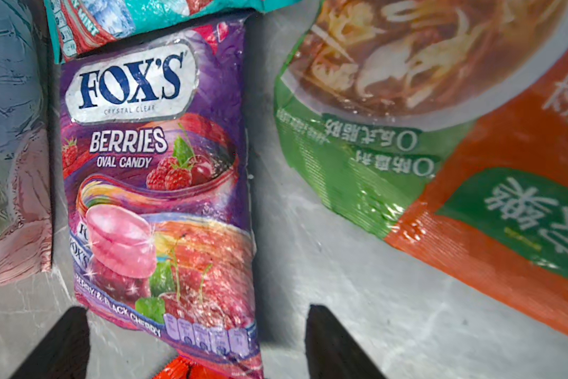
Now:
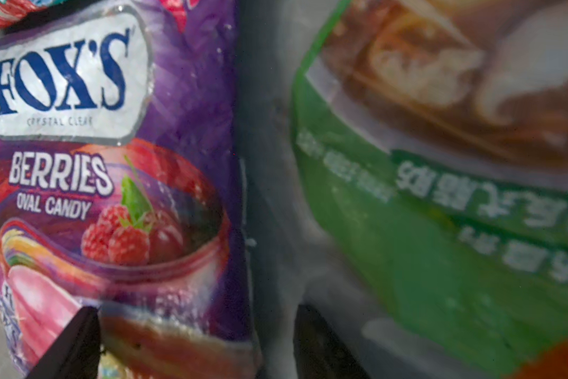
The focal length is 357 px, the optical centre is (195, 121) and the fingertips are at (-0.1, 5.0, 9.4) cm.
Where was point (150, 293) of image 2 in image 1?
[192, 203]
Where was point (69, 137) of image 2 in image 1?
[136, 119]
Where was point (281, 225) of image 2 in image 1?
[268, 170]
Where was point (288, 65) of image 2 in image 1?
[272, 74]
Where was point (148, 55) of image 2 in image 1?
[195, 66]
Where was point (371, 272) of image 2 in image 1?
[316, 184]
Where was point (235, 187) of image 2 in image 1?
[242, 142]
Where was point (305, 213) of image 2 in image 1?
[282, 161]
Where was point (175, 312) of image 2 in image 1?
[206, 212]
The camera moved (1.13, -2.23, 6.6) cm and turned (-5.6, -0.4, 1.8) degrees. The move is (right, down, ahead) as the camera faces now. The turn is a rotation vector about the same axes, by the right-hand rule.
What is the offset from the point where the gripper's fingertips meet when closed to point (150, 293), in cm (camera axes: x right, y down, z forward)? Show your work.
Same point in image 1: (192, 203)
Lens distortion: small
Corrected for the turn = (192, 203) rotated by (5.6, 0.4, -1.8) degrees = (197, 167)
Disparity in y = 167 - 293 = -126 px
Pixels from centre = 167 - 121 = 46 px
Depth = (focal length * move down - pixels from centre * move ahead) / disparity = (357 * (-2.23) - 46 * 6.6) / (-126) = (-796.11 - 303.6) / (-126) = -1099.71 / (-126) = 8.7 cm
Right of the camera ~ -1.1 cm
Down from the camera ~ 3.9 cm
Offset = (right, down, depth) - fingertips = (-1.1, 3.9, 8.7) - (-0.1, 5.0, 9.4) = (-1.0, -1.1, -0.7) cm
Between the fingers? maybe
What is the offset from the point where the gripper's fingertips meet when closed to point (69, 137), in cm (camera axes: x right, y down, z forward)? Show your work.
Same point in image 1: (136, 119)
Lens distortion: small
Corrected for the turn = (136, 119) rotated by (5.6, 0.4, -1.8) degrees = (138, 86)
Disparity in x = 138 - 69 = 69 px
Pixels from centre = 138 - 195 = -57 px
Depth = (focal length * move right - pixels from centre * move ahead) / disparity = (357 * 1.13 - (-57) * 6.6) / 69 = (403.41 - (-376.2)) / 69 = 779.61 / 69 = 11.3 cm
Right of the camera = (x - centre x) * depth / focal length = (69 - 195) * 11.3 / 357 = -4.0 cm
Down from the camera = (y - centre y) * depth / focal length = (137 - 121) * 11.3 / 357 = 0.5 cm
Offset = (right, down, depth) - fingertips = (-4.0, 0.5, 11.3) - (-0.1, 5.0, 9.4) = (-3.9, -4.5, 1.9) cm
Between the fingers? no
